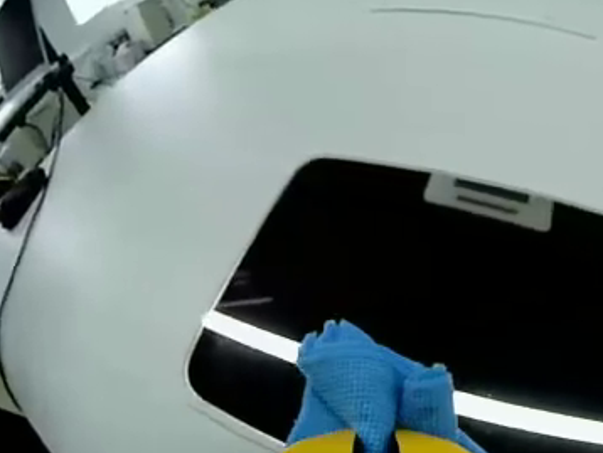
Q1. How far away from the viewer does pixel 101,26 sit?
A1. Approx. 145.9 inches.

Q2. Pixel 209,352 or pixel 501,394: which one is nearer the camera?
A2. Pixel 501,394.

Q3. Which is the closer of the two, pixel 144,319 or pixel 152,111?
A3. Pixel 144,319.

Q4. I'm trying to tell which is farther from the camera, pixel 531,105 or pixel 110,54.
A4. Pixel 110,54.

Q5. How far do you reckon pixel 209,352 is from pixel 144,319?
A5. Approx. 2.4 inches.

